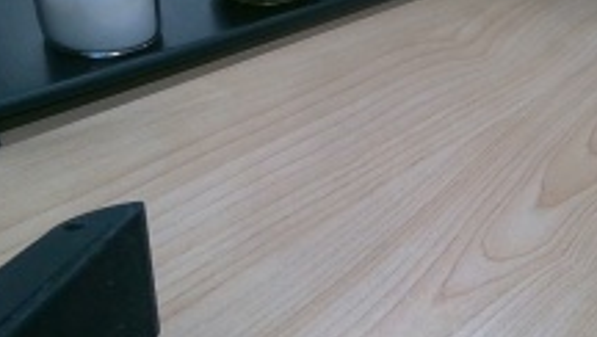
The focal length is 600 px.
farther object (point <45, 73> | point <302, 294>): Point <45, 73>.
closest to lens, point <156, 225> or point <275, 56>: Point <156, 225>.
point <45, 73> distance from point <548, 169>: 25.8 centimetres.
point <548, 169> observed depth: 29.0 centimetres.
distance from camera to point <89, 128>: 29.8 centimetres.
point <247, 125> camera depth: 30.7 centimetres.
direct distance point <156, 225>–point <302, 294>: 6.8 centimetres.
